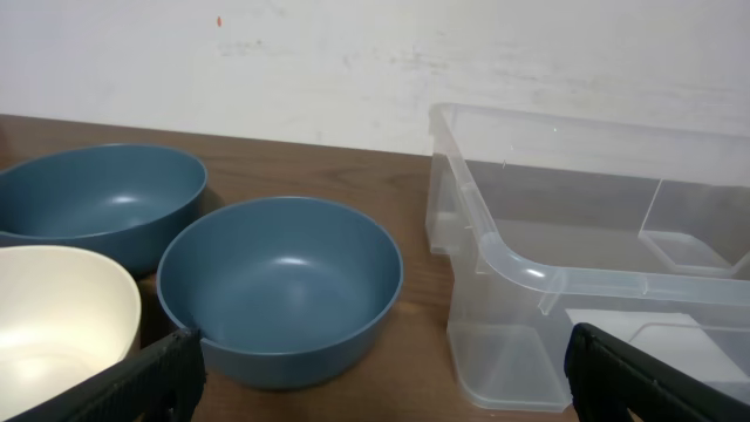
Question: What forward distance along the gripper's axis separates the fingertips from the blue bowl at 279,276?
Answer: About 21 centimeters.

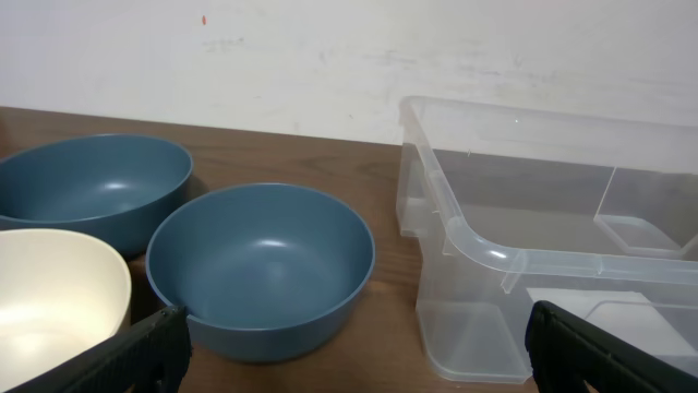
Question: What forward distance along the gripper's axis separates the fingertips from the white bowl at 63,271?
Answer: About 13 centimeters.

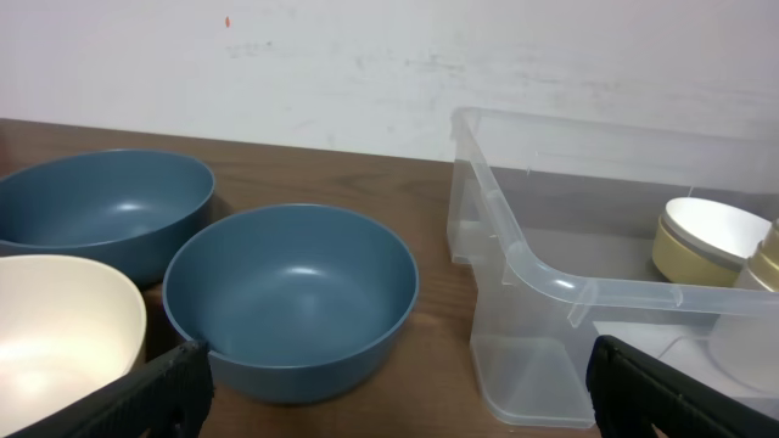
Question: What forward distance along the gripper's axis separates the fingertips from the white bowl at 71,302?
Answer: About 13 centimeters.

